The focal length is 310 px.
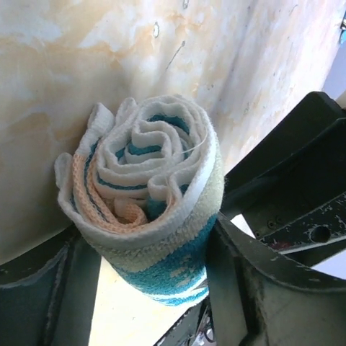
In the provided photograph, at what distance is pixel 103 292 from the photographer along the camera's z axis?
0.19 m

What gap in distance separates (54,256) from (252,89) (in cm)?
23.8

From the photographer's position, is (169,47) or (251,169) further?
(251,169)

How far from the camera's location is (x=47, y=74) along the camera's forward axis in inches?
3.78

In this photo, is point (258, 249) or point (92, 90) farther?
point (92, 90)

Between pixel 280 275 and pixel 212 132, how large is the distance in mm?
54

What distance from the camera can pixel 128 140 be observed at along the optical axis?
0.12 m

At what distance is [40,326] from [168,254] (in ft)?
0.16

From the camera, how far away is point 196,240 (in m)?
0.11

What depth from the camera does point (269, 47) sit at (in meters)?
0.27

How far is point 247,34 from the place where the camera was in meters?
0.22

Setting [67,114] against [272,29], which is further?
[272,29]

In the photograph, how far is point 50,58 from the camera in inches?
3.73

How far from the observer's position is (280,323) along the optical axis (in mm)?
59

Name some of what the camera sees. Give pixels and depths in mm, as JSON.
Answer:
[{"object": "tight spiral", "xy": [148, 191], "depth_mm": 100}]

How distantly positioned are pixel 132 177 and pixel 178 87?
8.4 cm

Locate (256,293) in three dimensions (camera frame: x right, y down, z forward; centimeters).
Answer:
(1.8, 2.7, 7.0)

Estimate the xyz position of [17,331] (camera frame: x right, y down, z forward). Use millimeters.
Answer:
(-29, 29, 55)
